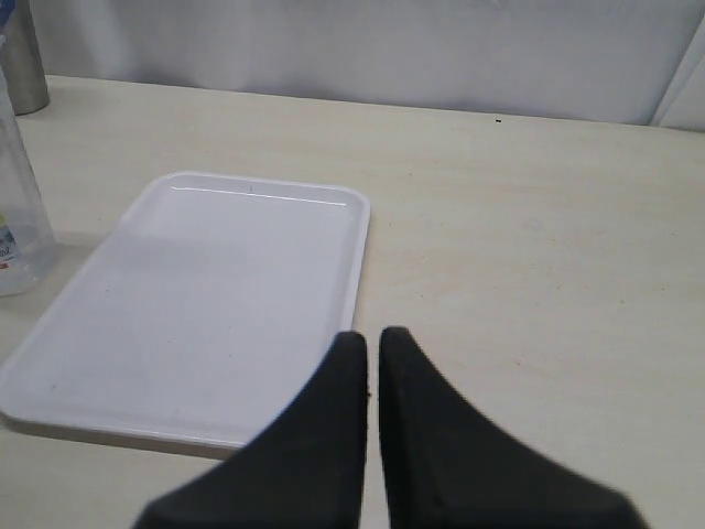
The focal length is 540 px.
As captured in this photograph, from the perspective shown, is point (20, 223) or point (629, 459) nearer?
point (629, 459)

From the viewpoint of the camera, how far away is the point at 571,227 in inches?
19.55

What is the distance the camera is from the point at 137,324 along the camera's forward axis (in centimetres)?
37.8

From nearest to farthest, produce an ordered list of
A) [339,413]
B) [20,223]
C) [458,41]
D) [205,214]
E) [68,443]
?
1. [339,413]
2. [68,443]
3. [20,223]
4. [205,214]
5. [458,41]

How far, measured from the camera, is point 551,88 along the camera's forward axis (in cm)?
65.8

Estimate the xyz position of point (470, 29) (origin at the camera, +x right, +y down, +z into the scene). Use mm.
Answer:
(137, -247, 626)

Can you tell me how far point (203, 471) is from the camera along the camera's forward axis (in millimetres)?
300

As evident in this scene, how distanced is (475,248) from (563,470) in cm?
41.1

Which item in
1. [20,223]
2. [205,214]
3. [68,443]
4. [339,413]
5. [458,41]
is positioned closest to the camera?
[339,413]

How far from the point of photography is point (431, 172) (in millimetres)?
565

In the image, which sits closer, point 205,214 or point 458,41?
point 205,214

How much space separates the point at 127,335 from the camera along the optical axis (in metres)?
0.37

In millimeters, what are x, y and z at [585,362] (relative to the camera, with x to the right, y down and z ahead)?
(159, 79, 371)

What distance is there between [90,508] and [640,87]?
67.5 cm

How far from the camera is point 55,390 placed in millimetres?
333

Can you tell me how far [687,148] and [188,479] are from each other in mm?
630

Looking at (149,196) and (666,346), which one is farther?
(149,196)

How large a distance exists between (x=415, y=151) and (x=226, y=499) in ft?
1.86

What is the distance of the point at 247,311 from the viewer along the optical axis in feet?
1.29

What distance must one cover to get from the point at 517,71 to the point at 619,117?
0.462 feet

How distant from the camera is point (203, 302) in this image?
398 millimetres

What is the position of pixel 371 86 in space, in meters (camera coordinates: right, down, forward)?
(0.026, -0.200, 0.689)

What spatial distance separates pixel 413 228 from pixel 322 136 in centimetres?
19.7
